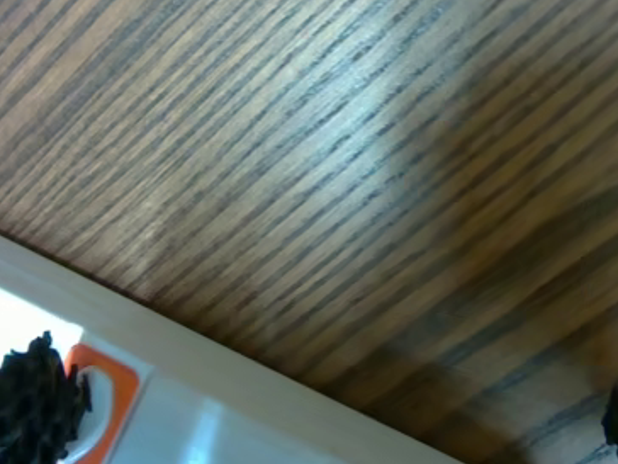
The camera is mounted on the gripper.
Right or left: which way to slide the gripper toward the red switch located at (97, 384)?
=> left
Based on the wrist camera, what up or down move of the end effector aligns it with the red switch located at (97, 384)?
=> 0.5 cm down
